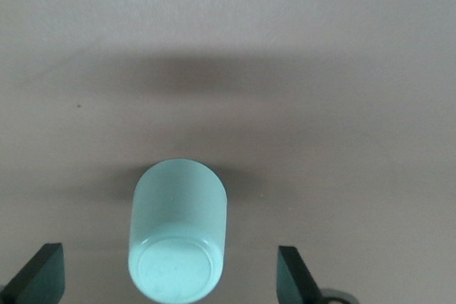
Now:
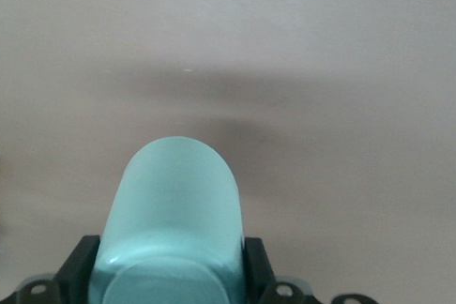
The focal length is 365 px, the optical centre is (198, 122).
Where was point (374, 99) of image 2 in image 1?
[221, 37]
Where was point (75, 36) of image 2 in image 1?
out of view
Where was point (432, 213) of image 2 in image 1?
[322, 192]
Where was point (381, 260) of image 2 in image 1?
[264, 261]
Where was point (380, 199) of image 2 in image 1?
[251, 180]
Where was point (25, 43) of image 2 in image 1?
out of view
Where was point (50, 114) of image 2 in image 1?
out of view
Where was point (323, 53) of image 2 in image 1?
out of view
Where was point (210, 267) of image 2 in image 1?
moved
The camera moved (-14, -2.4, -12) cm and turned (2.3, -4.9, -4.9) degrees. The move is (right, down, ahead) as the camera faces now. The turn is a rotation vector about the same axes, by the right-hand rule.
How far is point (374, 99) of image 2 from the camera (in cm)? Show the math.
Same point in image 1: (221, 37)
Lens distortion: small
Without the rotation = (221, 37) rotated by (-2.3, 4.9, 4.9) degrees = (259, 55)
Disparity in x = 259 - 374 = -115 px
Pixels from centre = 259 - 198 = 61 px
Depth = (focal length × move right - pixels from centre × move ahead) / disparity = (365 × (-14) - 61 × (-12)) / (-115) = (-5110 - (-732)) / (-115) = -4378 / (-115) = 38.1 cm
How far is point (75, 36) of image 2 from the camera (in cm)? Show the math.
Same point in image 1: out of view, so can't triangulate
Depth ≈ 38.8 cm
